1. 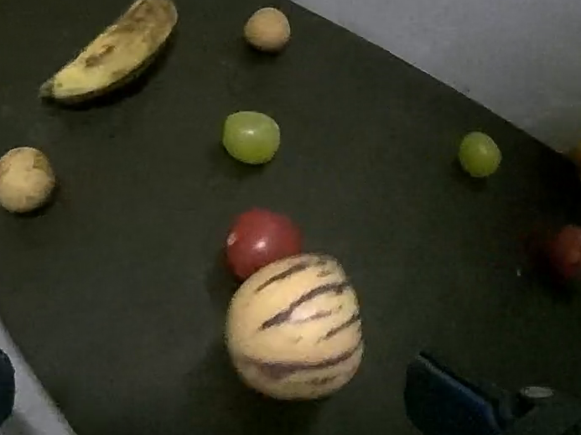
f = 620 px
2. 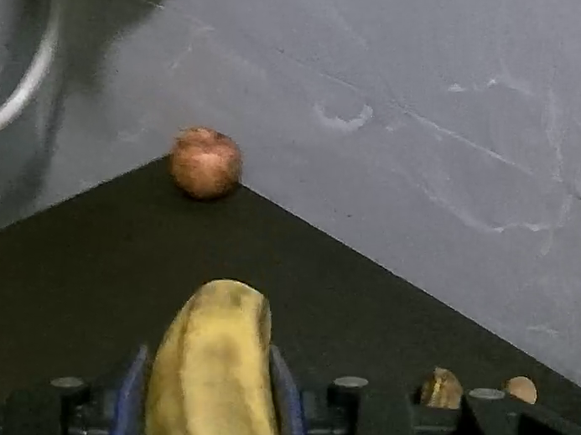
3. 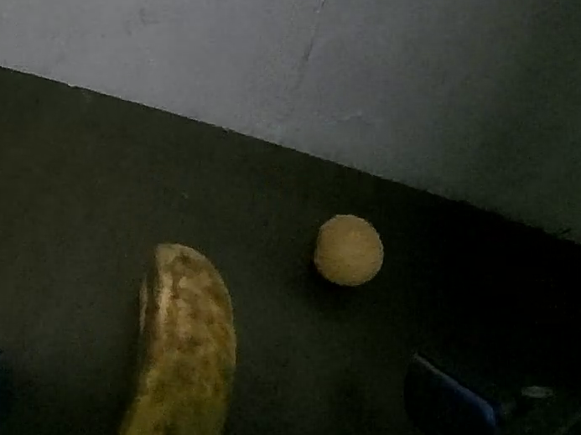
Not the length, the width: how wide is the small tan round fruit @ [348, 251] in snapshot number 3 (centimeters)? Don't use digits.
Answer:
Three centimetres
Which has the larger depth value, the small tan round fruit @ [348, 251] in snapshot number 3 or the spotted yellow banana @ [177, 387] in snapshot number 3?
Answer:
The small tan round fruit
